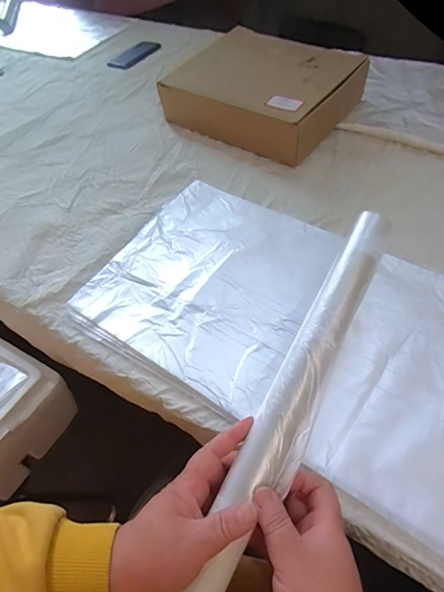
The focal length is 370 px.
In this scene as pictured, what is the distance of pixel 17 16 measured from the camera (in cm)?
112.3

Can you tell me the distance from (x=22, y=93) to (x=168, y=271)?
68.9 cm

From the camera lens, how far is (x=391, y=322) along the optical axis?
457 mm

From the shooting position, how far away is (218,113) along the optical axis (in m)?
0.66

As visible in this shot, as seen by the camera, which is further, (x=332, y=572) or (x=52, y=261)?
(x=52, y=261)

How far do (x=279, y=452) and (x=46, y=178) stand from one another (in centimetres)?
62.0

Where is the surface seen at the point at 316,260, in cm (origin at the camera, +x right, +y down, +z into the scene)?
(13.1, -4.9, 51.7)

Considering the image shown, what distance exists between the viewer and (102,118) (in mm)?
774

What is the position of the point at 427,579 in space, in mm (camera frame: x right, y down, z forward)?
(187, 258, 340)

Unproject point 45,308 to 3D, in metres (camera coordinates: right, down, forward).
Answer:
(-0.242, 0.018, 0.513)

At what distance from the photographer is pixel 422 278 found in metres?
0.49

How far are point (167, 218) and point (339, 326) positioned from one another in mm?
338

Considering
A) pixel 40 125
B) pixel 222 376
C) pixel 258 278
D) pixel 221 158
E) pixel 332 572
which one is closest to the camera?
pixel 332 572

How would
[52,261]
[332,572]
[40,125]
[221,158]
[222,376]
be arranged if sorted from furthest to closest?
[40,125] > [221,158] > [52,261] > [222,376] > [332,572]

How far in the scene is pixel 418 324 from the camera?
1.491 feet

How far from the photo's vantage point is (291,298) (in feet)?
1.59

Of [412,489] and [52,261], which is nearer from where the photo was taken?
[412,489]

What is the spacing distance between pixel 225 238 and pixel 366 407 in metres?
0.29

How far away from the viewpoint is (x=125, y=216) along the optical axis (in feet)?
2.00

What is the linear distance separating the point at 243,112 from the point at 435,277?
0.40 m

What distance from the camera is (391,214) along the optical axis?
1.868ft

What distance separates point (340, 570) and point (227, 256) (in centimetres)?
37.3

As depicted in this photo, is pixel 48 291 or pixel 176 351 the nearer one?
pixel 176 351
